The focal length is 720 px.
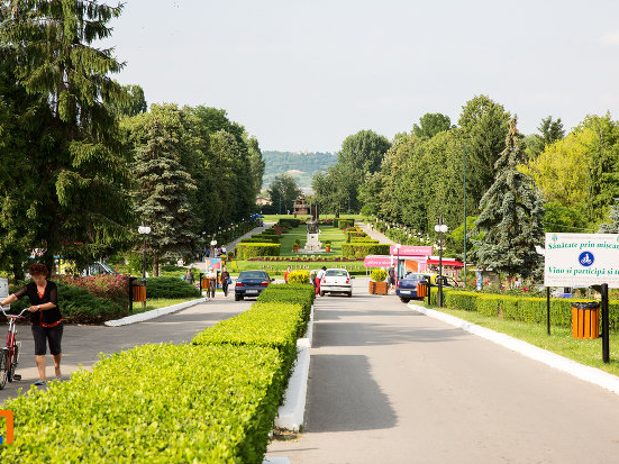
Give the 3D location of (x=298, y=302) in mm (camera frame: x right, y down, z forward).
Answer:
(-279, 1763, 17832)

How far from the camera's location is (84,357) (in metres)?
13.6

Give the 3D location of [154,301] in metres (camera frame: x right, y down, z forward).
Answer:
(-7.04, 3.16, 32.57)

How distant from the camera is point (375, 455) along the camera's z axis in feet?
22.7

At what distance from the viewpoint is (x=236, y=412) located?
4.93m

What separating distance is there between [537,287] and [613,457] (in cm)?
3058

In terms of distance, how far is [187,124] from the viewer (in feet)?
236

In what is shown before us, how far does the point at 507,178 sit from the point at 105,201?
86.3 ft

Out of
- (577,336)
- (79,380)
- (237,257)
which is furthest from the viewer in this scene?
(237,257)

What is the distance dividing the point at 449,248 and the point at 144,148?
31282 millimetres

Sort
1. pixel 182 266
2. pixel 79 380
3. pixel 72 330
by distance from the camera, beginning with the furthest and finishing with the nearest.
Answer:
pixel 182 266 → pixel 72 330 → pixel 79 380

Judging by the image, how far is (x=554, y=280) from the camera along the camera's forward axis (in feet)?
51.3

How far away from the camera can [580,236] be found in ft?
50.1

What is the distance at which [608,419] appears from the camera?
28.6ft

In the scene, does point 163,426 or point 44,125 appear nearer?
point 163,426

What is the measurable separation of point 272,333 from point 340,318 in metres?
14.7

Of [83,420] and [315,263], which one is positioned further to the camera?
[315,263]

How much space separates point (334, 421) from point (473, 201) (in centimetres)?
6318

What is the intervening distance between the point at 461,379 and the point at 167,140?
4899 centimetres

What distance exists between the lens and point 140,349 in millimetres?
8214

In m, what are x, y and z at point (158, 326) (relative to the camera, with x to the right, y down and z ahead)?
(-4.42, 2.77, 21.06)

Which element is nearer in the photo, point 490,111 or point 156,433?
point 156,433

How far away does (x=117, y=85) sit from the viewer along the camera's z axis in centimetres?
2369
